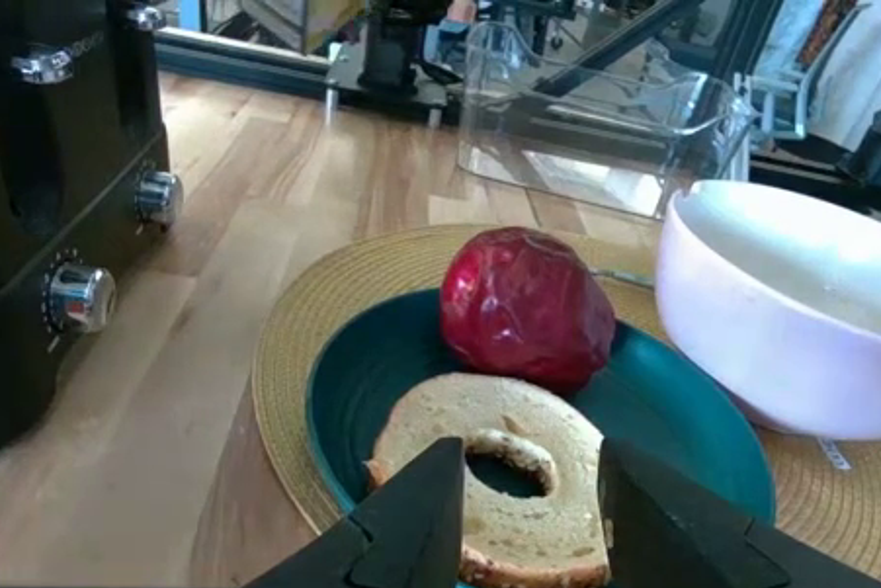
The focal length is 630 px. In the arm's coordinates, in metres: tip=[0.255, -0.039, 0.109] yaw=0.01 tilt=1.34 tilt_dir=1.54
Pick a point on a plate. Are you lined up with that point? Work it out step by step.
Plate: pixel (655, 403)
Where the gripper would land if lowered straight down: below the image
Gap right in the image ≈ 0.099 m
Gap up in the image ≈ 0.177 m
Image right, in the arm's axes = (cos(yaw), sin(yaw)) = (cos(0.01), sin(0.01)) = (1.000, 0.010)
Image up, in the arm's axes = (-sin(yaw), cos(yaw)) = (-0.010, 1.000)
Move = gap right × image right + gap up × image up = 0.099 × (1.000, 0.010) + 0.177 × (-0.010, 1.000) = (0.097, 0.178) m
New position = tip + move = (0.255, -0.039) + (0.097, 0.178) = (0.352, 0.139) m
Length of the move = √(0.097² + 0.178²) = 0.203 m
Lined up (within 0.02 m)? 0.203 ≥ 0.02, so no
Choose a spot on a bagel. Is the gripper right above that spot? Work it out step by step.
Bagel: pixel (532, 538)
Where the gripper would land if lowered straight down: below the image
Gap right in the image ≈ 0.026 m
Gap up in the image ≈ 0.070 m
Image right, in the arm's axes = (cos(yaw), sin(yaw)) = (cos(0.01), sin(0.01)) = (1.000, 0.010)
Image up, in the arm's axes = (-sin(yaw), cos(yaw)) = (-0.010, 1.000)
Move = gap right × image right + gap up × image up = 0.026 × (1.000, 0.010) + 0.070 × (-0.010, 1.000) = (0.025, 0.070) m
New position = tip + move = (0.255, -0.039) + (0.025, 0.070) = (0.280, 0.031) m
Length of the move = √(0.025² + 0.070²) = 0.074 m
Lined up (within 0.02 m)? 0.074 ≥ 0.02, so no
